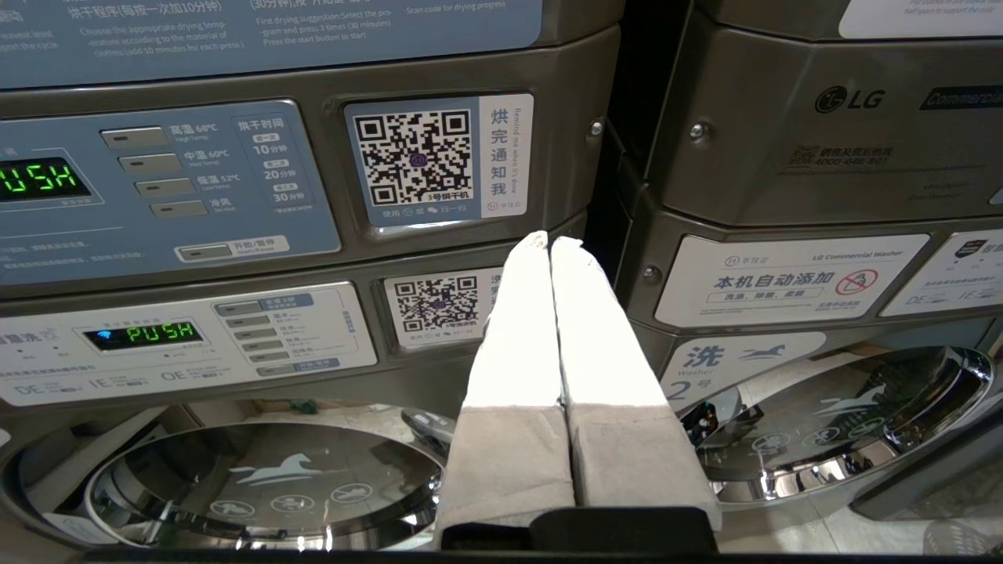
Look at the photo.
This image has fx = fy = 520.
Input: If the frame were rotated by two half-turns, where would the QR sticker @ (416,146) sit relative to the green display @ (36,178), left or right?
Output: right
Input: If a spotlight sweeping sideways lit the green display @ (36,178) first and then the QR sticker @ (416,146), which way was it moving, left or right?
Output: right
